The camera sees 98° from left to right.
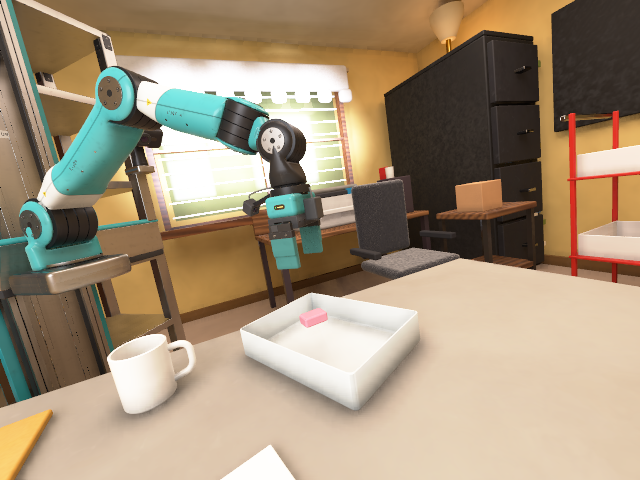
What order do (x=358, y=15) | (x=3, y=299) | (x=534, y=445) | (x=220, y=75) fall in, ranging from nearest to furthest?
(x=534, y=445) → (x=3, y=299) → (x=220, y=75) → (x=358, y=15)

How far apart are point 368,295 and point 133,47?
10.225ft

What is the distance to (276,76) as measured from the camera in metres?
2.731

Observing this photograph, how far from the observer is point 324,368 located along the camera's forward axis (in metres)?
0.378

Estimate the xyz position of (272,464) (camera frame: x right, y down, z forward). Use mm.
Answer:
(-51, 239, 295)

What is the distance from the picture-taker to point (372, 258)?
5.113 feet

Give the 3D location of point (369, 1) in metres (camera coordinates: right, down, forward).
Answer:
(0.456, -2.198, 2.555)

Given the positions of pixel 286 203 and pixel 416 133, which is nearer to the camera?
pixel 286 203

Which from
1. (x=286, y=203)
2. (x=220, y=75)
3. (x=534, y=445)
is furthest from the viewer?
(x=220, y=75)

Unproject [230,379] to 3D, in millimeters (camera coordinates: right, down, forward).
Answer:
(-151, 236, 468)

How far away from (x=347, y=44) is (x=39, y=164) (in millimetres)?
3437

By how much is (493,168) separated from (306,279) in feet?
7.084

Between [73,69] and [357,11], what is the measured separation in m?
2.569

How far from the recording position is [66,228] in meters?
0.605

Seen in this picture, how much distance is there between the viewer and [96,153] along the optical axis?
0.532 m

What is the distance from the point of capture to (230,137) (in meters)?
0.446

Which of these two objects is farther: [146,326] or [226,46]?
[226,46]

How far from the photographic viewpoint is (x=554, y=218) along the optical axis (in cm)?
268.8

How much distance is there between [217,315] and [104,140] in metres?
2.567

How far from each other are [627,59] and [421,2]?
5.682 feet

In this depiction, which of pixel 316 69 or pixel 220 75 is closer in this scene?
pixel 220 75

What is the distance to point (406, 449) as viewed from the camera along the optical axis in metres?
0.296

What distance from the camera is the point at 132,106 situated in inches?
18.97
